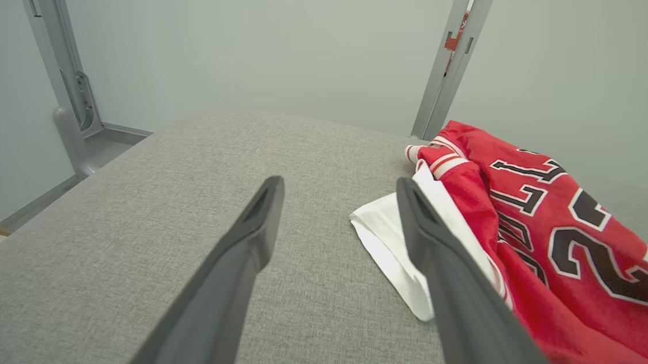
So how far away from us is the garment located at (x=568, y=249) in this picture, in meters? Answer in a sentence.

In this image, the depth of the garment located at (x=568, y=249) is roughly 0.198 meters.

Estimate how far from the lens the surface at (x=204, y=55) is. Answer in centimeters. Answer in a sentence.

Seen from the camera, the surface at (x=204, y=55) lies at a depth of 72.4 centimeters.

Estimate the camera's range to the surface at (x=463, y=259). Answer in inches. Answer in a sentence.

Looking through the camera, the surface at (x=463, y=259) is about 2.8 inches away.

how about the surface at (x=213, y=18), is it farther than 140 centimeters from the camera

No

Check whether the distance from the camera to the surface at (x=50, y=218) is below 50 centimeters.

Yes

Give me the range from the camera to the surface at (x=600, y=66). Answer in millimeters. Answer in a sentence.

Along the camera's viewing axis, the surface at (x=600, y=66) is 579 millimeters out.

